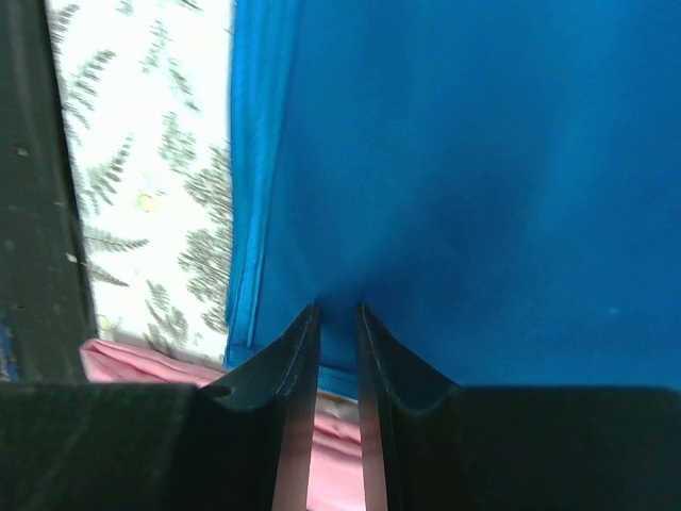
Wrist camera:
- Find the real distance, not the image one, between the spot at (335, 214) and the spot at (570, 383). [centimetres]
- roughly 9.7 centimetres
- Depth to the spot at (455, 233), please. [centimetres]
- The spot at (455, 233) sits about 13.5 centimetres away.
- Please report the distance between the lens and the spot at (592, 176). [centimetres]
- Around 11.9 centimetres.
- Estimate the extra distance from the camera to the spot at (353, 412) compared with the spot at (332, 76). [centimetres]
- Roughly 3.4 centimetres farther from the camera.
- Report the depth value at the spot at (335, 214). [centimetres]
- 14.4 centimetres or so.
- The spot at (455, 233) and the spot at (89, 27): distance, in centimetres?
- Approximately 15.0 centimetres.
- Estimate the camera's range to the spot at (89, 27). [centimetres]
- That's 15.1 centimetres.
- Say the depth of the spot at (570, 383). [centimetres]
- 13.9 centimetres, roughly.
